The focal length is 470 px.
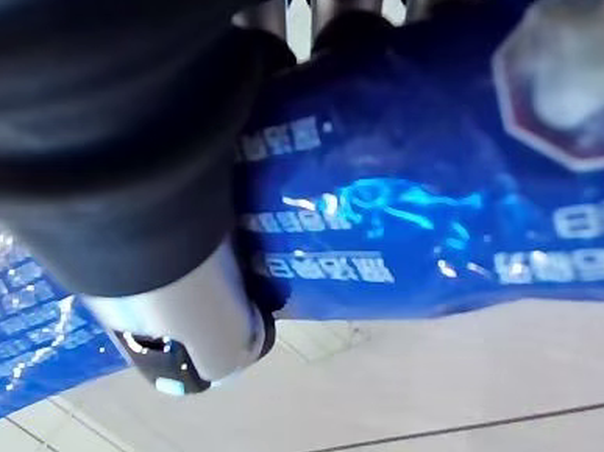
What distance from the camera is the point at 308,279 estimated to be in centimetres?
9.1

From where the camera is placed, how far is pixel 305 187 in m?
0.082

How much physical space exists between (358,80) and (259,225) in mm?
32

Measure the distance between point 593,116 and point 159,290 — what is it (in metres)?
0.069

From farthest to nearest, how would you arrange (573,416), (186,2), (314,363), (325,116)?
(314,363)
(573,416)
(325,116)
(186,2)

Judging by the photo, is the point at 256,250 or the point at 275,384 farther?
the point at 275,384

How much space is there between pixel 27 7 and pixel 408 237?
0.062 m

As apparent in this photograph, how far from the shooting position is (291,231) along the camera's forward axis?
87 millimetres

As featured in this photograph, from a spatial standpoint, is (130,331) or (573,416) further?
(573,416)

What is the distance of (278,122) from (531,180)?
0.040 m

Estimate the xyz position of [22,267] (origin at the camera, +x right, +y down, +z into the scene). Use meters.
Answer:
(-0.075, 0.011, 0.122)

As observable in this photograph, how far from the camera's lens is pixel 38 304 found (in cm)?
12.0

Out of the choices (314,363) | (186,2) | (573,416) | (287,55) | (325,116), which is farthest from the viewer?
(314,363)

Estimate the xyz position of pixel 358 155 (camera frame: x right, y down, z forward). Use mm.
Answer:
(9, -12, 77)

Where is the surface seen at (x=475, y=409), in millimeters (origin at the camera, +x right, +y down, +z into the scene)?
(204, 216, 586)

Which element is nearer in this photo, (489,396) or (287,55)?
(287,55)

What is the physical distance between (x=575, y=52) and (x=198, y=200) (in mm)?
57

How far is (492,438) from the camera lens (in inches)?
24.20

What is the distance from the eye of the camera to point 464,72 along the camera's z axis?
6.9cm

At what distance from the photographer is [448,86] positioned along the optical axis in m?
0.070

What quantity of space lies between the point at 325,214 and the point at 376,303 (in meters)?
0.020

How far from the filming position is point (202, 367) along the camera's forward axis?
0.323 ft

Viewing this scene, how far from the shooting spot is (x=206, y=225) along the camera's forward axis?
78mm
